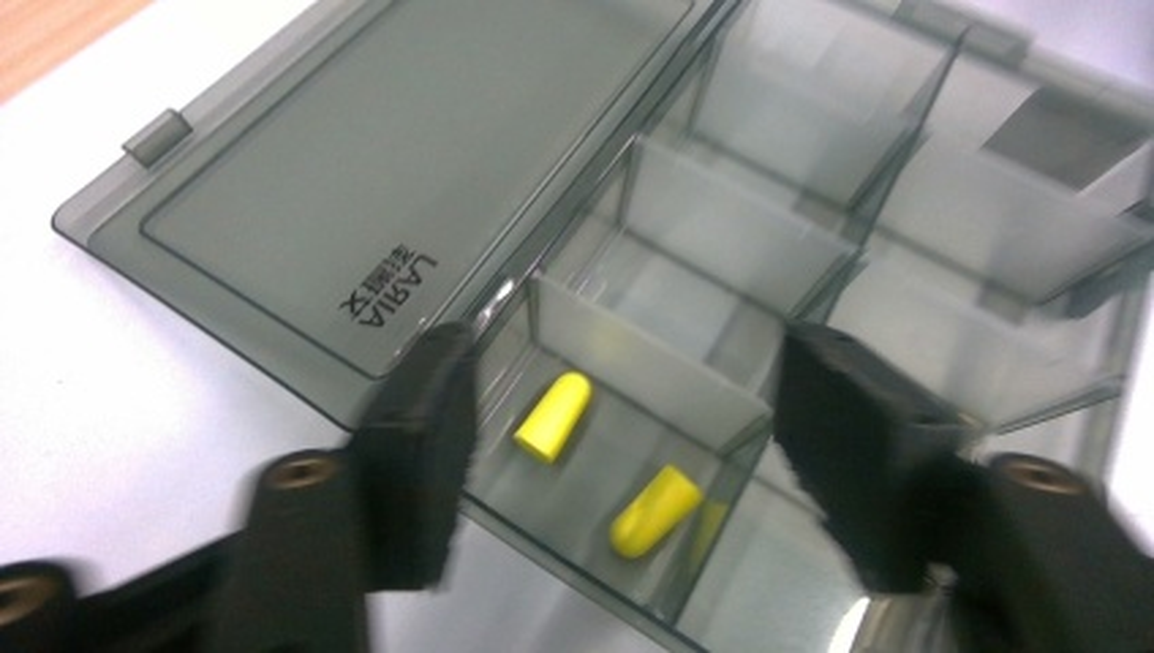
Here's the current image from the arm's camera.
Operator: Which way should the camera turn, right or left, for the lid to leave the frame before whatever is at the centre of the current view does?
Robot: right
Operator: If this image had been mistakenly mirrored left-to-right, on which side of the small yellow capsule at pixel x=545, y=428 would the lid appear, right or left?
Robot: right
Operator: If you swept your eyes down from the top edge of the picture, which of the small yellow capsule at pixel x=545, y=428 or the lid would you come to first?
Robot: the lid
